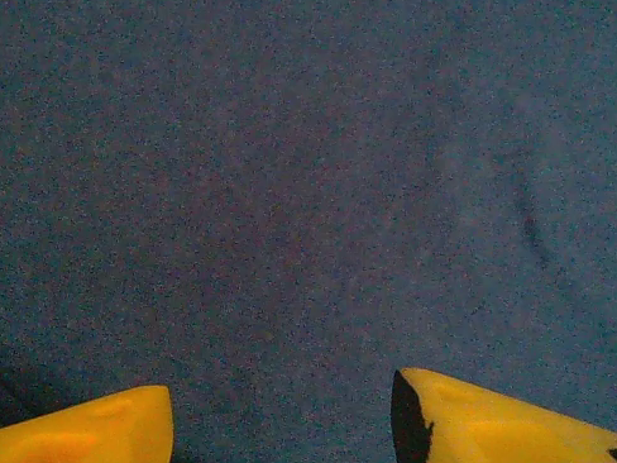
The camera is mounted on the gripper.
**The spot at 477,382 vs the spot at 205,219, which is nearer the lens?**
the spot at 205,219

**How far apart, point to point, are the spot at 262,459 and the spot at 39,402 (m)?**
0.057m

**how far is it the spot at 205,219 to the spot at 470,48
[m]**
0.078m

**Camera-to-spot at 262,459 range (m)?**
0.129m

